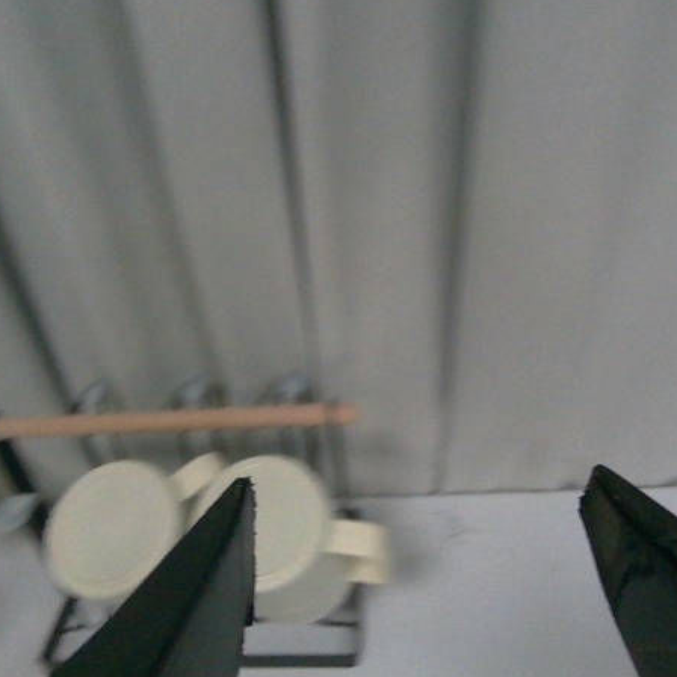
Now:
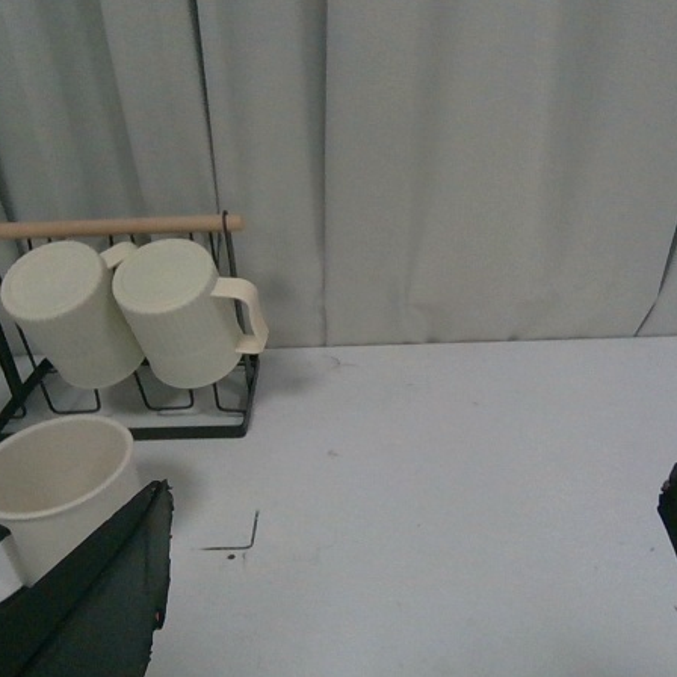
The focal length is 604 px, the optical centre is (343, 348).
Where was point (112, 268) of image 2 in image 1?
[191, 498]
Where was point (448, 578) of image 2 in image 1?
out of view
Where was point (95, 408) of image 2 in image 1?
hidden
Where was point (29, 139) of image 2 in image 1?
[72, 294]
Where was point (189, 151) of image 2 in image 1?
[281, 309]
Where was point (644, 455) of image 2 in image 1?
out of view
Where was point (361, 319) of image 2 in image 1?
[488, 471]
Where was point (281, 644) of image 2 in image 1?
out of view
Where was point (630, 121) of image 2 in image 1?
out of view
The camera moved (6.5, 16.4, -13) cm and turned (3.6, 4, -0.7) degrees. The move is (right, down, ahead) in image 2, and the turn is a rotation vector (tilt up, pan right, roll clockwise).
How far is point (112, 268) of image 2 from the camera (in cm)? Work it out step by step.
In image 1: (191, 498)
Lens distortion: small
With the camera's turn undone = (191, 498) rotated by (-3.6, -4, 0.7) degrees = (140, 540)
Parallax in y = 540 - 268 = 272 px
Pixels from centre = 540 - 348 = 192 px
Depth = (focal length * move down - pixels from centre * move ahead) / parallax = (604 * 16.4 - 192 * (-13)) / 272 = (9905.6 - (-2496)) / 272 = 12401.6 / 272 = 45.6 cm
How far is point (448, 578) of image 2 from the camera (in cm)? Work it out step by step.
In image 1: out of view, so can't triangulate
Depth by eye ~ 39.2 cm
